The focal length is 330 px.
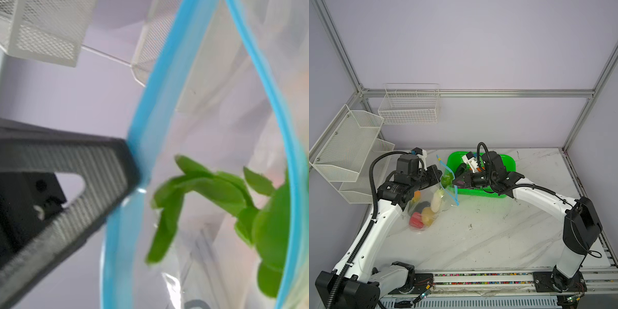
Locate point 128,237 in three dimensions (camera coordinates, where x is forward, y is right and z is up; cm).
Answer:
(12.3, -0.7, -2.7)

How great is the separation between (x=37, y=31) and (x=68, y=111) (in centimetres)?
19.8

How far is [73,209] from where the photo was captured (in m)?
0.118

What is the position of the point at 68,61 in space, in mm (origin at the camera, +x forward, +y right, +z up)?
(405, -85, 94)

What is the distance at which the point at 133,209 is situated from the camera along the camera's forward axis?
12.1 cm

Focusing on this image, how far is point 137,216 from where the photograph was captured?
122mm

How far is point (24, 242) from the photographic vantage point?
0.149m

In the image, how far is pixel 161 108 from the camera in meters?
0.112

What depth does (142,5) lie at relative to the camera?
0.502 m

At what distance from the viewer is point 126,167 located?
0.113m

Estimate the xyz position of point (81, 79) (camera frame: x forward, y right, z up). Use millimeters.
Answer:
(543, -97, 102)

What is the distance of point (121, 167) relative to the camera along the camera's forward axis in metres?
0.112

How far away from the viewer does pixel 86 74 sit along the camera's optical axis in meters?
0.540
